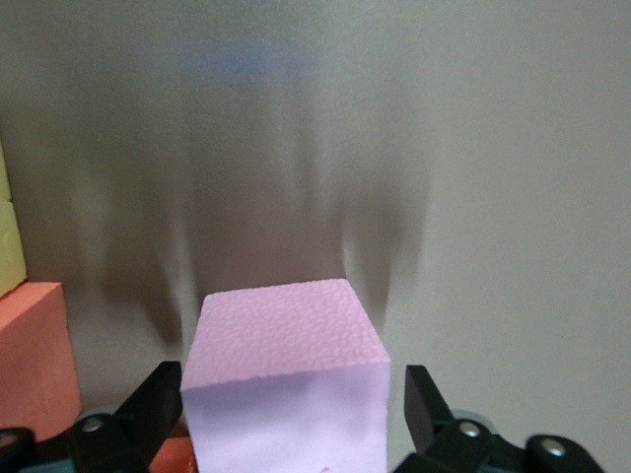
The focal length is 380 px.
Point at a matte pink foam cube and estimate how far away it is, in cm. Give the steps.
Pixel: (286, 379)
Edge pixels: (183, 375), (388, 375)
Apparent size = 388 - 183 = 205 px
Real size ≈ 5.9 cm
Distance = focal length × real size / apparent size = 380 × 5.9 / 205 = 10.9 cm
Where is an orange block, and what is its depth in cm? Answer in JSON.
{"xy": [40, 399], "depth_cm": 13.7}
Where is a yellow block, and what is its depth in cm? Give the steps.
Pixel: (12, 256)
Edge pixels: (12, 207), (12, 289)
Apparent size = 289 - 207 = 82 px
Real size ≈ 2.9 cm
Distance = focal length × real size / apparent size = 380 × 2.9 / 82 = 13.4 cm
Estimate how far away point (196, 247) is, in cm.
15.1
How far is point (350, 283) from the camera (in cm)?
16.6
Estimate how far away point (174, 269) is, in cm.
15.3
